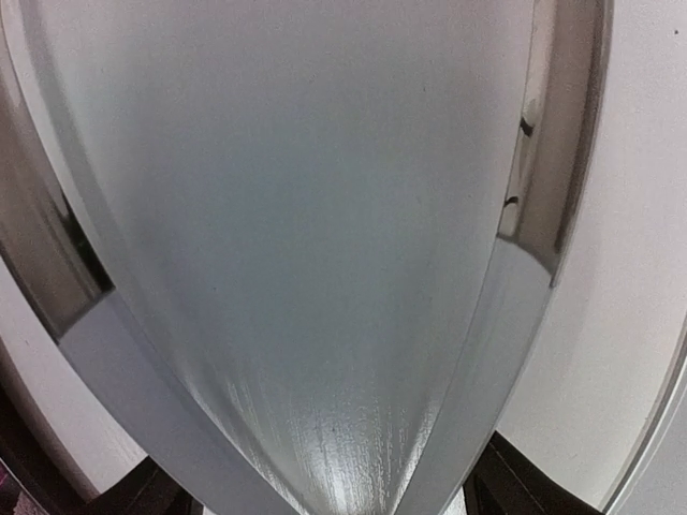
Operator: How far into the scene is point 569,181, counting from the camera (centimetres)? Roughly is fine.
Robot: 7 cm.
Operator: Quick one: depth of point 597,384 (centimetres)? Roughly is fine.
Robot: 9 cm.
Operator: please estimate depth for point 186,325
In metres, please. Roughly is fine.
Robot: 0.08 m.
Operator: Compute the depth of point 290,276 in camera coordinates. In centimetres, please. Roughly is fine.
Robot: 8 cm.
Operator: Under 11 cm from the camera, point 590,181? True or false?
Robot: True.
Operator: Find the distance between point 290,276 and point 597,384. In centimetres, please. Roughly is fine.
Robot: 10 cm.
